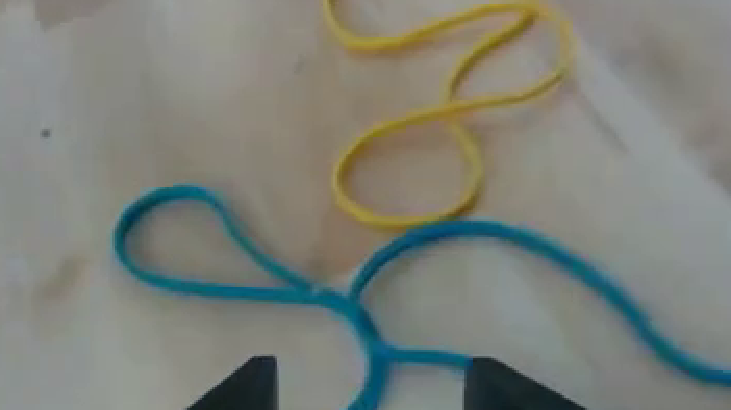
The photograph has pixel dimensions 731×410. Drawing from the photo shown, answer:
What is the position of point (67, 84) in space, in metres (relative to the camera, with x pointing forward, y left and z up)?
(0.193, 0.086, 0.035)

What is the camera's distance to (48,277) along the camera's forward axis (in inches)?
6.21

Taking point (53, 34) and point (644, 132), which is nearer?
point (644, 132)

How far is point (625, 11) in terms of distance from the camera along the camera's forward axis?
17.8 cm

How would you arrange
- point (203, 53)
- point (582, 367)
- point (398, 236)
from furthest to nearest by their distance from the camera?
point (203, 53) → point (398, 236) → point (582, 367)

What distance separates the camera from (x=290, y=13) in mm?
195

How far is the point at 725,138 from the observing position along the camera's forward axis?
155 mm

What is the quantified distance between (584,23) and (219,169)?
3.87 inches

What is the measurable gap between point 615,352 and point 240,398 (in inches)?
3.13

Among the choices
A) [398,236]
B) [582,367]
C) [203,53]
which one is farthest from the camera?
[203,53]

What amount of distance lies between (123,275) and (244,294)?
3.2 centimetres

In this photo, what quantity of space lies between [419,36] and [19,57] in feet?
0.396

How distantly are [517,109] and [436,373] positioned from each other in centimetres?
6.8

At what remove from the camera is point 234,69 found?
186mm

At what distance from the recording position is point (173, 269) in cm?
15.4

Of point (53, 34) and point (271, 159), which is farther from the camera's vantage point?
point (53, 34)

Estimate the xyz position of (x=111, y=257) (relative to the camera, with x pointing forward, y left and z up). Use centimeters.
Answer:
(15.9, 6.2, -1.3)

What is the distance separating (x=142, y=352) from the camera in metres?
0.144

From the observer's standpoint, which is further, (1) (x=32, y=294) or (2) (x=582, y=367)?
(1) (x=32, y=294)

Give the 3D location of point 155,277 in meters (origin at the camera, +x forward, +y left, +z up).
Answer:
(0.152, 0.049, -0.017)

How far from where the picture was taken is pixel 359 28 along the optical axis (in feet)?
0.617

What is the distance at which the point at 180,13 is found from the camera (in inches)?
7.93

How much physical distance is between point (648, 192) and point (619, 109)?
23 millimetres
